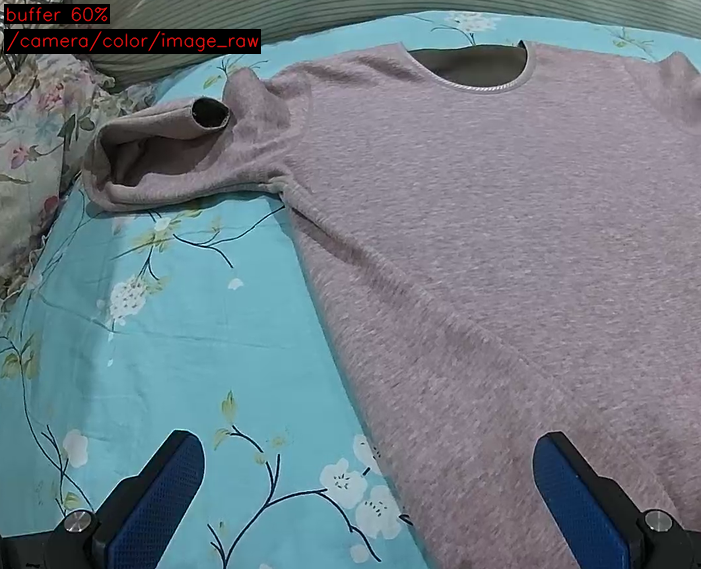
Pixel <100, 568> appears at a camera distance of 54 millimetres.
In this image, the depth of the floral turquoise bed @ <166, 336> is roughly 288 millimetres.
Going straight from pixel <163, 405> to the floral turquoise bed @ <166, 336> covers 58 millimetres.
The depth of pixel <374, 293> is 262 millimetres.
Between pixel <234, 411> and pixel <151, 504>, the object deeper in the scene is pixel <234, 411>.
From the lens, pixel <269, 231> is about 334 millimetres away.
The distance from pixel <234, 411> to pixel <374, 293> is 116 millimetres.
